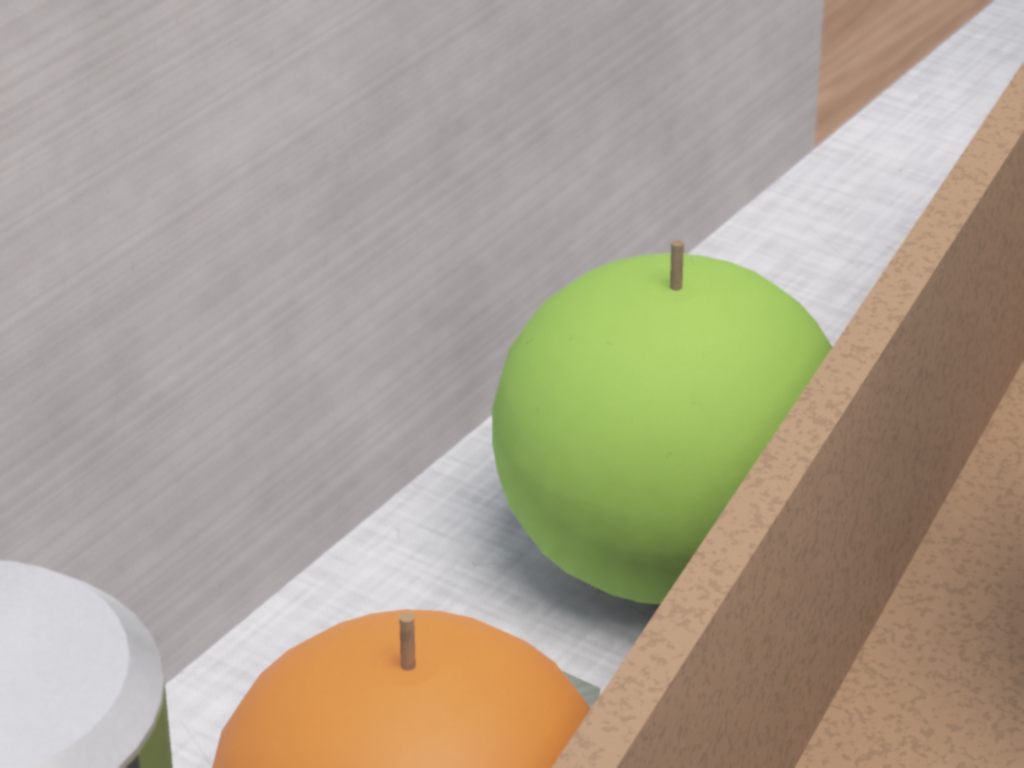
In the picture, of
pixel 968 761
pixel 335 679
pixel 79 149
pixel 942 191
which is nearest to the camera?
pixel 335 679

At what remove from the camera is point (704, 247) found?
0.696m

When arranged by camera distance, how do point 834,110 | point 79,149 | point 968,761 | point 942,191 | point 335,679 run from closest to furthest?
point 335,679 < point 968,761 < point 942,191 < point 79,149 < point 834,110

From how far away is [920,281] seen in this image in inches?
21.29

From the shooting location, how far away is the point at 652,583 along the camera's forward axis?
55.4 centimetres

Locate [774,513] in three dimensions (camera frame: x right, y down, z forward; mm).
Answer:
(44, 22, 479)

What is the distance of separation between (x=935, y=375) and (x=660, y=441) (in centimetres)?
6.5

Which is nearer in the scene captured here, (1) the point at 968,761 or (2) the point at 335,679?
(2) the point at 335,679

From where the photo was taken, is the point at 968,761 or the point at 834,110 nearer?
the point at 968,761

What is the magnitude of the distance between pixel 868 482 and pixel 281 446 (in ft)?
1.395

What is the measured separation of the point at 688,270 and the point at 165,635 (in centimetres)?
39.5

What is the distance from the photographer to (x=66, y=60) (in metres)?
0.781

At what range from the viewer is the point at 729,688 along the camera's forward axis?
47.6cm

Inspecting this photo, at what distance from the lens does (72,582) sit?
36.8 centimetres

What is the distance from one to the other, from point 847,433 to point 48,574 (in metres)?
0.186

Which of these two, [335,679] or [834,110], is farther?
[834,110]

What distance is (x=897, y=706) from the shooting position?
0.548 meters

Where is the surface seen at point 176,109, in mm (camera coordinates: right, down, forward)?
(-98, -80, 830)

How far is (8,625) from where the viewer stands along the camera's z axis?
0.361m

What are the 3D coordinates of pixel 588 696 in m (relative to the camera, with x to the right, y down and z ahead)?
(0.015, 0.059, 0.540)

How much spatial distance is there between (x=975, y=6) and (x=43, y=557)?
5.607ft

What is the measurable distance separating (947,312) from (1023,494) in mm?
61

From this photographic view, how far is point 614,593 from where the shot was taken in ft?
1.858
